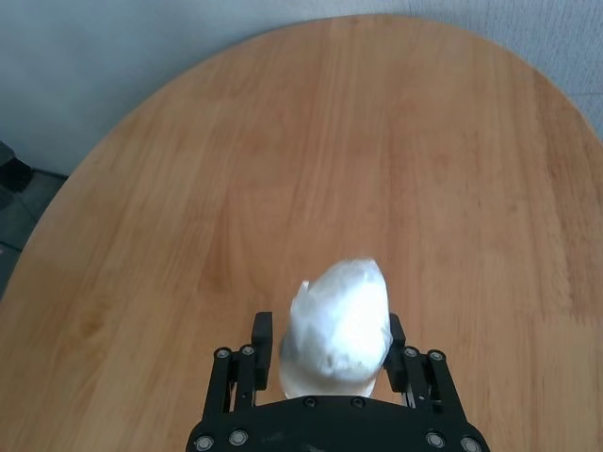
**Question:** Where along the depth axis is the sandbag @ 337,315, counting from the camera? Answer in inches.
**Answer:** 5.3 in

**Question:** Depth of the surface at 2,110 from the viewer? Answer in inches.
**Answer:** 52.8 in

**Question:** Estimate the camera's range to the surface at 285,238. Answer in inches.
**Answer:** 12.3 in

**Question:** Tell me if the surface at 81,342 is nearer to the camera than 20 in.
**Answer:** Yes

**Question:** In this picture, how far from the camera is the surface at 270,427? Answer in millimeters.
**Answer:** 105 mm

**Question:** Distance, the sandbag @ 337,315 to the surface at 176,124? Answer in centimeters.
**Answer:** 39.7 cm

